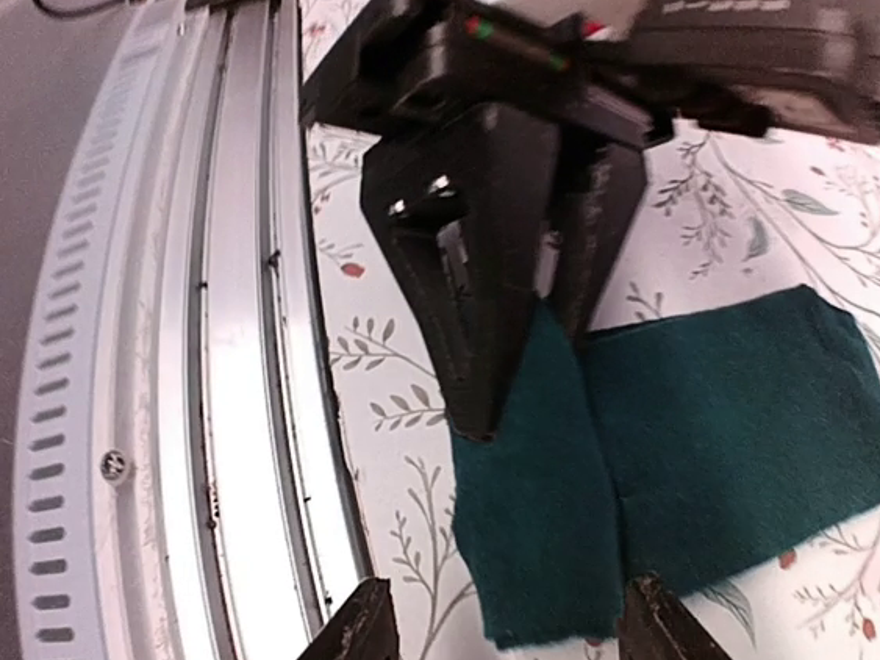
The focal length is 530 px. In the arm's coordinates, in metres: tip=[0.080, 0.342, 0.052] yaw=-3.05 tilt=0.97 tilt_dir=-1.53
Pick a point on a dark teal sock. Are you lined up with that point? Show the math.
Dark teal sock: at (747, 430)
Where the gripper would land, going straight down: (505, 600)
Gap right in the picture ≈ 0.079 m
Gap up in the picture ≈ 0.046 m
Picture right, in the arm's axes = (cos(yaw), sin(yaw)) = (cos(-3.05), sin(-3.05)) = (-0.996, -0.091)
Picture up, in the arm's axes = (-sin(yaw), cos(yaw)) = (0.091, -0.996)
Move = gap right * picture right + gap up * picture up = 0.079 * (-0.996, -0.091) + 0.046 * (0.091, -0.996) = (-0.074, -0.053) m
Goal = tip + move = (0.080, 0.342) + (-0.074, -0.053) = (0.006, 0.289) m
Distance to move = sqrt((-0.074)^2 + (-0.053)^2) = 0.091 m
Lined up (within 0.02 m)? 0.091 >= 0.02, so no
